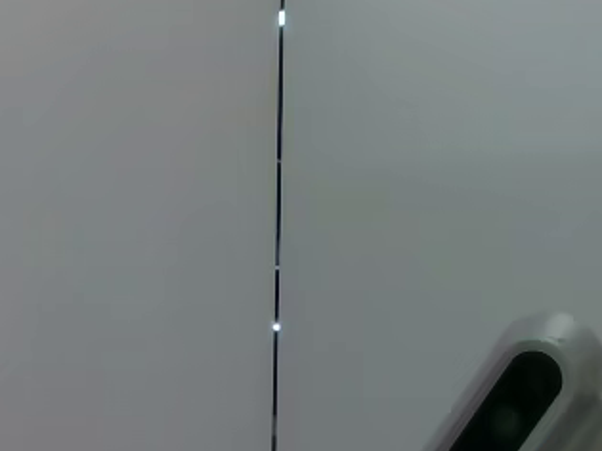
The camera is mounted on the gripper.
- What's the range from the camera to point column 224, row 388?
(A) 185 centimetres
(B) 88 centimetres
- (B)
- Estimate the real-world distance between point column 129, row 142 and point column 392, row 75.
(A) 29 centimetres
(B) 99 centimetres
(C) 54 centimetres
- (A)
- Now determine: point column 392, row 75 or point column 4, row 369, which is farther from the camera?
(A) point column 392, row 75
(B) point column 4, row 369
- (A)
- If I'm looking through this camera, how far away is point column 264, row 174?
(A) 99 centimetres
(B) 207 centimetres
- (A)
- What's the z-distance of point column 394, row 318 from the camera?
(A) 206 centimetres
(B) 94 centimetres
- (B)
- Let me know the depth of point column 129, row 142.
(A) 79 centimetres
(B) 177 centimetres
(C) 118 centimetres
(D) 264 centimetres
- (A)
